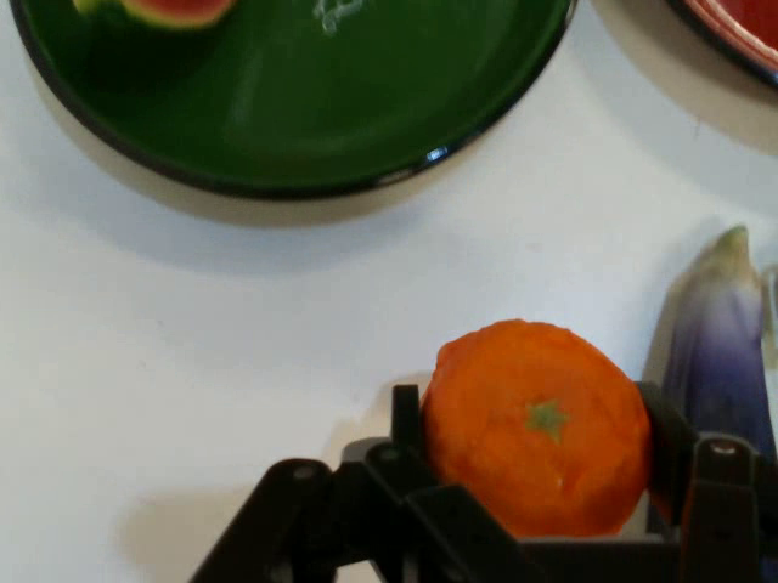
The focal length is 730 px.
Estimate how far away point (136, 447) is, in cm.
27.5
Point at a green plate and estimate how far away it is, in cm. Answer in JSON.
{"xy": [366, 109], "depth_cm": 29.8}
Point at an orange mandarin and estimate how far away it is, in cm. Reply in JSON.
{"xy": [537, 425], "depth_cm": 15.6}
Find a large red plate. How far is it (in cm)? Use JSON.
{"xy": [744, 34], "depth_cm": 28.4}
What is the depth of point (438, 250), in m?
0.290
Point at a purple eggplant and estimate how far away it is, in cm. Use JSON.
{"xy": [720, 352], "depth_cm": 25.4}
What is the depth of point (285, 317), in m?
0.285
